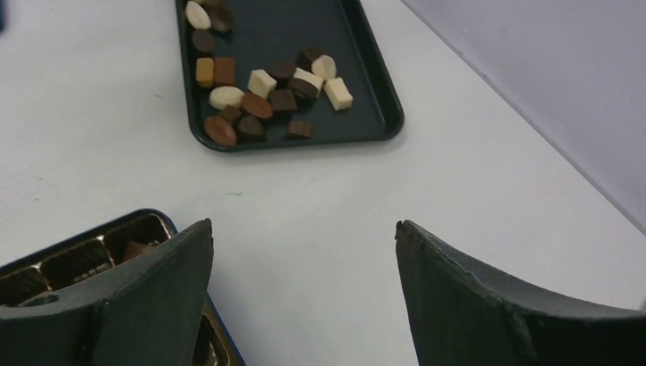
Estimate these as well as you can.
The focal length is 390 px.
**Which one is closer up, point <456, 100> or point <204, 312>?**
Closer: point <204, 312>

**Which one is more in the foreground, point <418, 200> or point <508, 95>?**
Point <418, 200> is closer.

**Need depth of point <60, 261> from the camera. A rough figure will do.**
Point <60, 261> sits about 0.27 meters away.

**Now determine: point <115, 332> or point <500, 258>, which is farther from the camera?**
My answer is point <500, 258>.

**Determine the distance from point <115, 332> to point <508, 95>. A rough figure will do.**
Somewhere around 0.60 meters.

